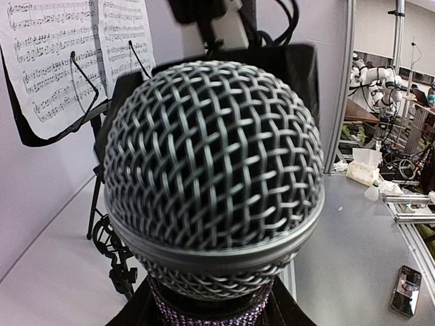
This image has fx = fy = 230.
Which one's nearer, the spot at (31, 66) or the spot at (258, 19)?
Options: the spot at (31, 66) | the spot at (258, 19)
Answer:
the spot at (31, 66)
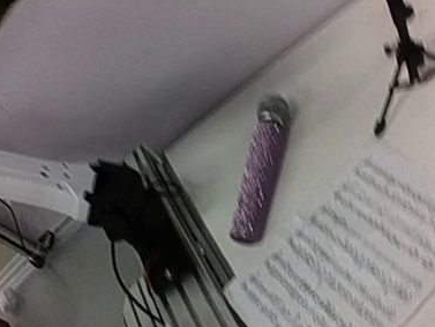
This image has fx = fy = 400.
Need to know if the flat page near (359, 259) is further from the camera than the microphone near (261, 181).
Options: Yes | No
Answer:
No
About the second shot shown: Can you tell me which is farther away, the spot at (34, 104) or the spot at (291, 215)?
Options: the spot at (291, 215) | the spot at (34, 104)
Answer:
the spot at (34, 104)
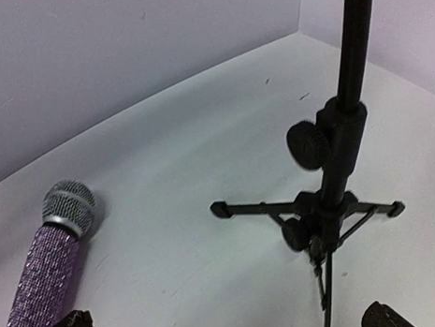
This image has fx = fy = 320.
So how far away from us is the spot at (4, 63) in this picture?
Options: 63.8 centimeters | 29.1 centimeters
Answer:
29.1 centimeters
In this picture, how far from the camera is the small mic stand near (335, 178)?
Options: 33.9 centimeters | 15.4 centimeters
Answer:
15.4 centimeters
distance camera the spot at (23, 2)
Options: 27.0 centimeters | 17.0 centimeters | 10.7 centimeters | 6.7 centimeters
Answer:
27.0 centimeters
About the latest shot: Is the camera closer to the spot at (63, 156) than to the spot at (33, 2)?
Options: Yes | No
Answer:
No
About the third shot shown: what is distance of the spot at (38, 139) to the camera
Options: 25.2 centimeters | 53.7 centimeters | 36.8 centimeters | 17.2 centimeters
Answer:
36.8 centimeters
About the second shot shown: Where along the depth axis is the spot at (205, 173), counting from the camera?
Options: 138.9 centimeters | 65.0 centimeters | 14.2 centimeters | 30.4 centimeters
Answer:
65.0 centimeters
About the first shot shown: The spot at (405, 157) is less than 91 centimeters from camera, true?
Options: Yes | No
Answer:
No
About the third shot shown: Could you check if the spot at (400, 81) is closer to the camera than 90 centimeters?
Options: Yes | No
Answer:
Yes
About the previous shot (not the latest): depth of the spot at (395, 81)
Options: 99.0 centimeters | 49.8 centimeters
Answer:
49.8 centimeters
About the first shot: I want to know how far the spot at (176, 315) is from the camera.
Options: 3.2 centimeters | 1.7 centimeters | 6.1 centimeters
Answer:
6.1 centimeters
